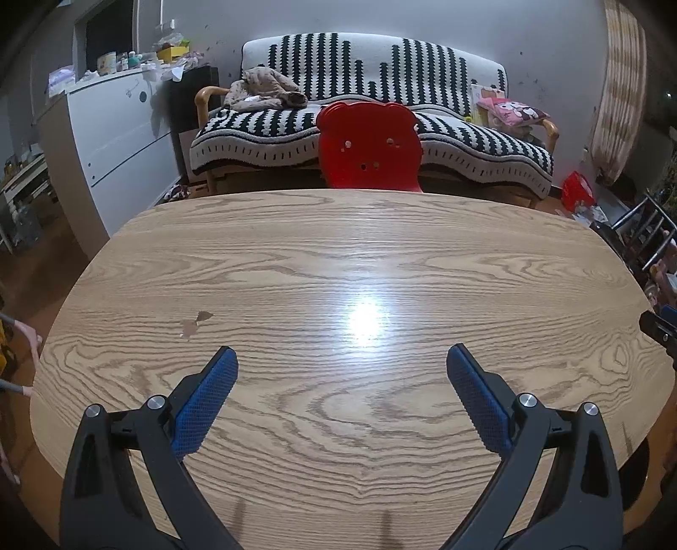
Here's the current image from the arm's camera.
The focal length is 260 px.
Quick check: how far is the point at x=365, y=320 from the point at x=397, y=302 in inches? 1.7
Find the distance between the point at x=181, y=163 and the camera. Use inches. 53.8
What's the range from the camera to the point at x=365, y=320 in inches? 10.0
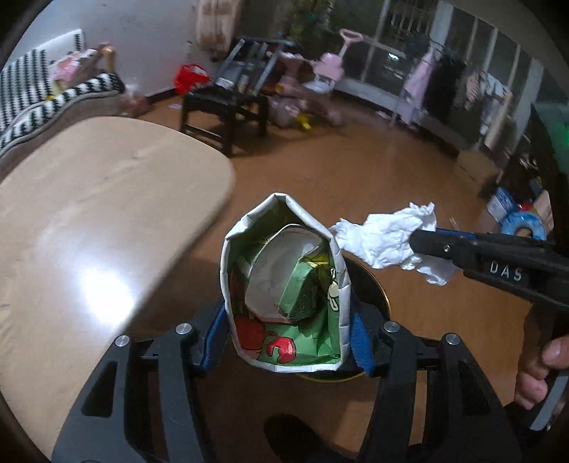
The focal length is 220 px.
Quick check: how far is the point at x=219, y=48 from the point at x=404, y=115 in inches? 81.0
Find the distance between the point at x=404, y=115 and the camera. Use inches. 73.7
What's the range from the camera to the point at x=219, y=48 in inches? 61.5
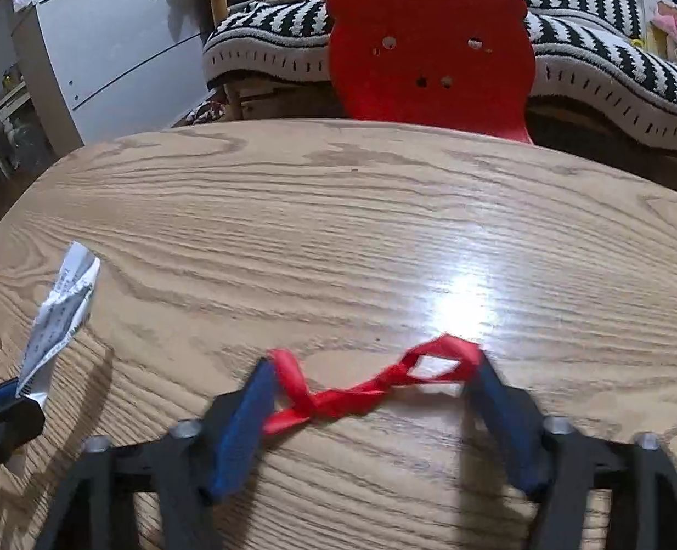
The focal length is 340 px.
Quick check: how far is the point at x=319, y=407 from the point at x=189, y=61 in inches? 63.1
Find the distance between the point at x=319, y=407 and the camera. Use inches. 4.5
What's the range from the camera to the point at x=287, y=358 in inches? 4.7
